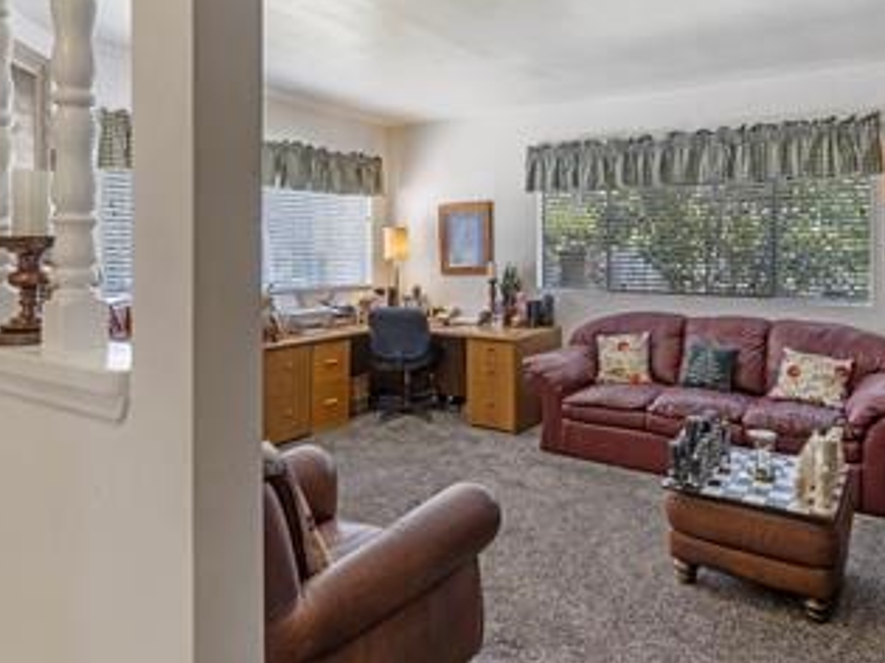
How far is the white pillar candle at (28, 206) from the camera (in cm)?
141.2
